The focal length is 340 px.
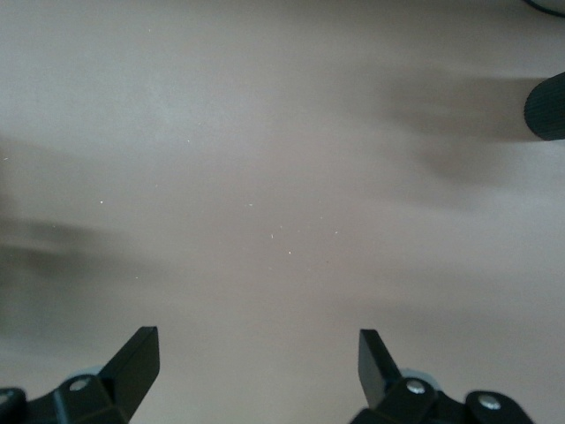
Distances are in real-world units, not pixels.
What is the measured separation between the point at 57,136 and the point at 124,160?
0.415 ft

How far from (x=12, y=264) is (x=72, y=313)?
14.3 cm

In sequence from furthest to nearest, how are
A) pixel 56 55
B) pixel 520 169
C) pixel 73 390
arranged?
pixel 56 55, pixel 520 169, pixel 73 390

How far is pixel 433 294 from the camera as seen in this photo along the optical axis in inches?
22.67

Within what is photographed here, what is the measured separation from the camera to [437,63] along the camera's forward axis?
1.746 feet

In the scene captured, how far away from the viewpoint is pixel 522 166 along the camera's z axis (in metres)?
0.541

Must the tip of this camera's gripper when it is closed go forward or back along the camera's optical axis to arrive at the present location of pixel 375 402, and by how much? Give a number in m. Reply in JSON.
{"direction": "back", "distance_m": 0.039}

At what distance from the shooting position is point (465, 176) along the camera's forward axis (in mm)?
549

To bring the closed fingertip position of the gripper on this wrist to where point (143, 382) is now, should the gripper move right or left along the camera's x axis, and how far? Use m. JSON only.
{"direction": "left", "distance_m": 0.045}

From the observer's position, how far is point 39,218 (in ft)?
2.013

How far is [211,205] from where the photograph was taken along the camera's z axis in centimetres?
58.6

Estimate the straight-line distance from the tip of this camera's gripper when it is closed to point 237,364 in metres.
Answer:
0.508

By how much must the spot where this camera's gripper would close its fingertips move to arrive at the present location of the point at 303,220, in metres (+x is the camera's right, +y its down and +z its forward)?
(0.042, -0.048, 0.414)

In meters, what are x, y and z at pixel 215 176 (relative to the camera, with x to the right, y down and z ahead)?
(-0.117, -0.063, 0.580)

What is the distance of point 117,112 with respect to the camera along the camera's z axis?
22.81 inches

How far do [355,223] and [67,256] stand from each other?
520 mm

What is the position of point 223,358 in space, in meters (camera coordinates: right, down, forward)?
(-0.111, 0.263, 0.618)

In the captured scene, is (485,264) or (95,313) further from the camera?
(95,313)

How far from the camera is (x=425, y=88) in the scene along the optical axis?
1.764ft

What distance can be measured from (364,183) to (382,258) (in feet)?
0.428

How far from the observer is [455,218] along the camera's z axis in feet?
1.832

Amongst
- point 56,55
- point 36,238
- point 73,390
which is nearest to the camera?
point 73,390

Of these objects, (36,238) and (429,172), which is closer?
(429,172)

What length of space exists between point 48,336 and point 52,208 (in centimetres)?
24.6

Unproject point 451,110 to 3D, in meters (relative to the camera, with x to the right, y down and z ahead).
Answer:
(0.265, -0.163, 0.539)

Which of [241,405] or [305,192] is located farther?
[241,405]

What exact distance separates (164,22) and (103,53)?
0.384 ft
